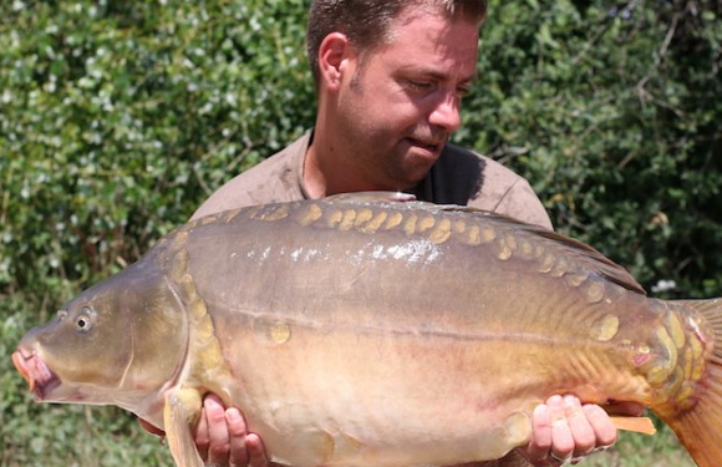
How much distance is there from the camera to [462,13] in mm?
2548

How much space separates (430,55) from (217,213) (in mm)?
523

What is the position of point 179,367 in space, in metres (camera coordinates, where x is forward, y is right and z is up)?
(2.19, -0.29, -0.22)

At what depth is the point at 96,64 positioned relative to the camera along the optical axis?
530 cm

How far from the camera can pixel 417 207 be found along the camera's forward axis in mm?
2221

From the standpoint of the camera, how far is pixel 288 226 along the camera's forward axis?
2228mm

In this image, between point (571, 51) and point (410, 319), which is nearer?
point (410, 319)

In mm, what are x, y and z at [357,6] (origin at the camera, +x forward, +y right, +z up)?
(2626, -6, 438)

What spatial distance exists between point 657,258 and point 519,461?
3401 millimetres

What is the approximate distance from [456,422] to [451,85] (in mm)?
718

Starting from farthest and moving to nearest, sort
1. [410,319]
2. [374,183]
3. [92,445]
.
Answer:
[92,445]
[374,183]
[410,319]

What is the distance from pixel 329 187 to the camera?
8.98 feet

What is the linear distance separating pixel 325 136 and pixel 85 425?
2.64 m

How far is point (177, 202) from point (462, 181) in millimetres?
2683

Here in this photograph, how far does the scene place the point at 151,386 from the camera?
2.20 meters

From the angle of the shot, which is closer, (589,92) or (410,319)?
(410,319)

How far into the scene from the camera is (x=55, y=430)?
495 centimetres

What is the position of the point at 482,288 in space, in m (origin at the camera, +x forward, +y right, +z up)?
(2.14, 0.19, -0.09)

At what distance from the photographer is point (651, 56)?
5494 mm

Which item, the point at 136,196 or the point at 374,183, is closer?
the point at 374,183

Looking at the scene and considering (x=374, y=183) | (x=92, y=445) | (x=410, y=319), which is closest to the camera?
(x=410, y=319)

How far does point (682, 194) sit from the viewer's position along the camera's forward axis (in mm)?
5624

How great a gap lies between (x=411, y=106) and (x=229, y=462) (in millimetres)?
748
